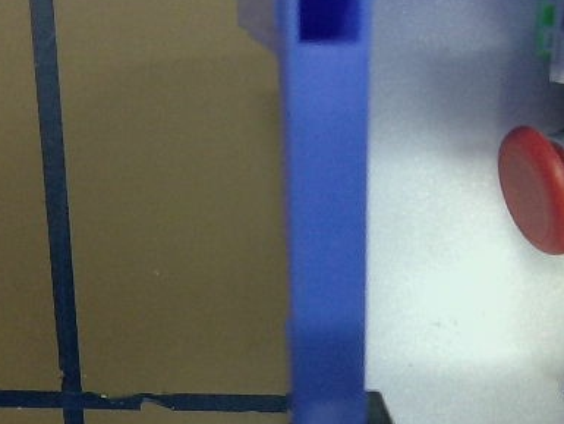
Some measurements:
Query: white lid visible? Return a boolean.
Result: false
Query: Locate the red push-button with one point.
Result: 547,188
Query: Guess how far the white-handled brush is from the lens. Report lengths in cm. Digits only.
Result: no white-handled brush in this image
